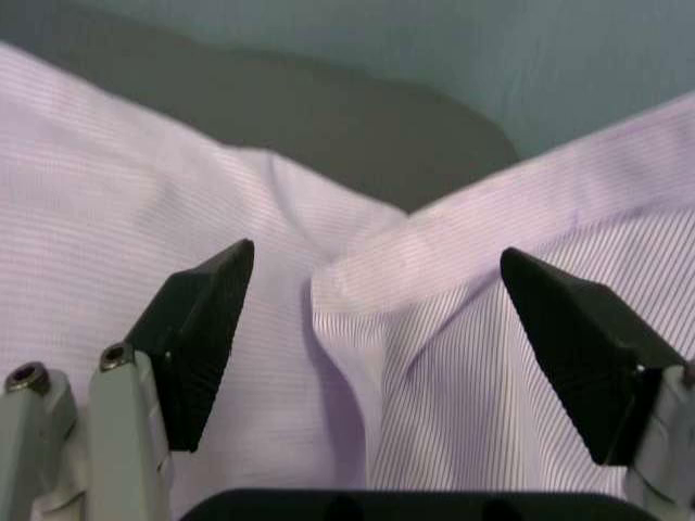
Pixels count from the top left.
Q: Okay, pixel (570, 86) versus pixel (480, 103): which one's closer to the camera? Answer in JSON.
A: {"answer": "pixel (570, 86)"}
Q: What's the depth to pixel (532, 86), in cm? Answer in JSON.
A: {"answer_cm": 53.4}
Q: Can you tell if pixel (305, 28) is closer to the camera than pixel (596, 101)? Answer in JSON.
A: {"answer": true}
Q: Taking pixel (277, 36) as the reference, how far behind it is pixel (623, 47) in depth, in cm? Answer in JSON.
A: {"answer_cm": 6.6}
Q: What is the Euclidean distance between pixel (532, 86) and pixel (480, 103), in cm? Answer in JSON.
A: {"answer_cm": 7.7}
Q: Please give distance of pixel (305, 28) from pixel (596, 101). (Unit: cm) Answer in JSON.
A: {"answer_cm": 39.5}
